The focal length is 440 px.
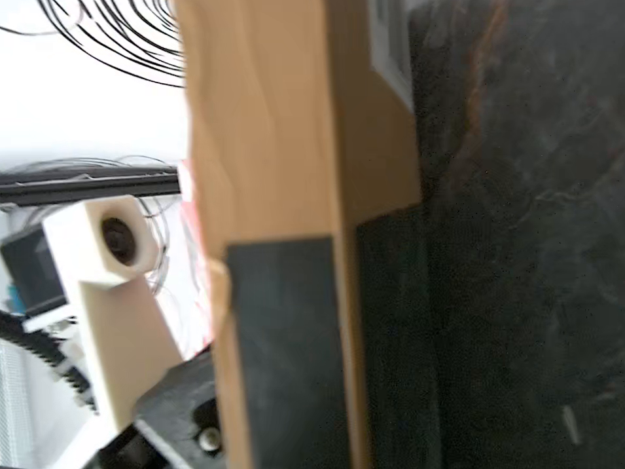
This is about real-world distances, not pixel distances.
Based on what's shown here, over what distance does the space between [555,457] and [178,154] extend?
34.82 inches

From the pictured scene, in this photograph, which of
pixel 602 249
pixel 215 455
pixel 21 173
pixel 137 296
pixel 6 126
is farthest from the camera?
pixel 21 173

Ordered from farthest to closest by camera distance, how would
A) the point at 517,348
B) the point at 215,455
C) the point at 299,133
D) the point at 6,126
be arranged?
the point at 6,126 → the point at 215,455 → the point at 517,348 → the point at 299,133

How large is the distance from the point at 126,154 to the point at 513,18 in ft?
2.84

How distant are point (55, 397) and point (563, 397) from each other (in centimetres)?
89.2

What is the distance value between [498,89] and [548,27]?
19mm

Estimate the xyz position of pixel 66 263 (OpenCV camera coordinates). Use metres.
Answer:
(-0.088, 0.011, 0.167)

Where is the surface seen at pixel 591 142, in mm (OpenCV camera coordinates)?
(60, -18, 91)

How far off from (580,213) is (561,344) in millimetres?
31

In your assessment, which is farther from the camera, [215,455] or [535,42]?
[215,455]

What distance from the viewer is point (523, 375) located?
114mm

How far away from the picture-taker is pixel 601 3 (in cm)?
8.7

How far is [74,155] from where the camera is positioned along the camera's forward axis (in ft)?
2.79

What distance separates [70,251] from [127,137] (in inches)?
28.02

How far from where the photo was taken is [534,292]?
109mm

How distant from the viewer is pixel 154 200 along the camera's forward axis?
3.062 feet

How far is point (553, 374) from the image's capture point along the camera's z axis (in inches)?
4.12

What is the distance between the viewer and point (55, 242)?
0.550ft

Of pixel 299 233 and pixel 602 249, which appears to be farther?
pixel 602 249

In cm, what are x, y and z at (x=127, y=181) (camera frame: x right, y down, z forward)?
(-35.8, -9.1, 90.9)

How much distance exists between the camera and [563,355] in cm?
10.1

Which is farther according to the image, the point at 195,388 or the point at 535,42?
the point at 195,388

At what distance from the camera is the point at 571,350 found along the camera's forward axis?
99 mm
